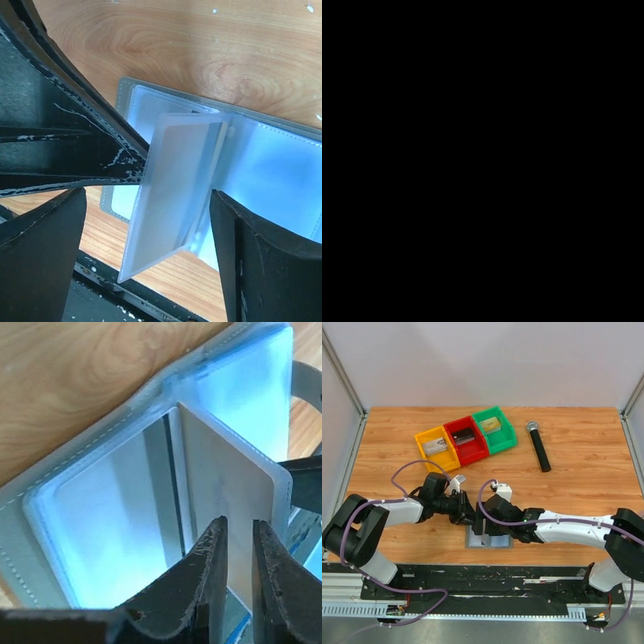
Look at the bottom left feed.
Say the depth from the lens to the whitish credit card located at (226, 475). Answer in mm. approx. 156 mm
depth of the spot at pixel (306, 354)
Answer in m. approx. 0.264 m
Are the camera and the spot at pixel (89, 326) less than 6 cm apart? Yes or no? no
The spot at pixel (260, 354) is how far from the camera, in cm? approx. 18.5 cm
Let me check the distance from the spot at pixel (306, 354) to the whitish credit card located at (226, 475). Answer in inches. approx. 5.8 in
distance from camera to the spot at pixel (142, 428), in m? approx. 0.154 m
